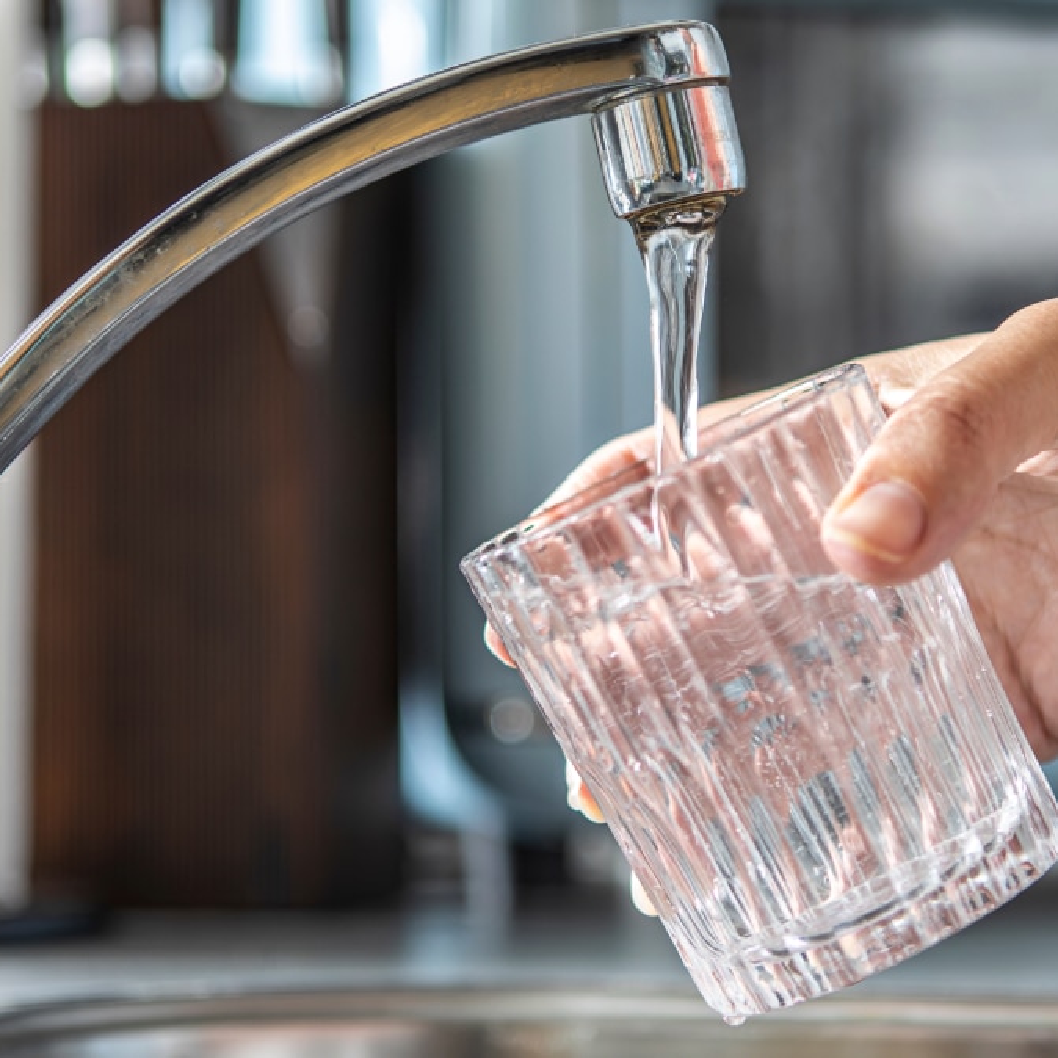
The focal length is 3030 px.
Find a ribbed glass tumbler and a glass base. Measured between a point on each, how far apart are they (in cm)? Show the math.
Ribbed glass tumbler: at (773, 710), depth ≈ 51.2 cm
Glass base: at (891, 919), depth ≈ 52.4 cm
Gap across the image ≈ 4.2 cm
Depth gap = 52.4 - 51.2 = 1.2 cm
Distance = √(gap across the image² + depth gap²) = √(4.2² + 1.2²) = 4.4 cm
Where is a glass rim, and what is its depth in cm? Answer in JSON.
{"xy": [641, 467], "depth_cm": 51.8}
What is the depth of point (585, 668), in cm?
51.2
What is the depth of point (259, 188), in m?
0.542
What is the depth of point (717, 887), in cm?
52.2
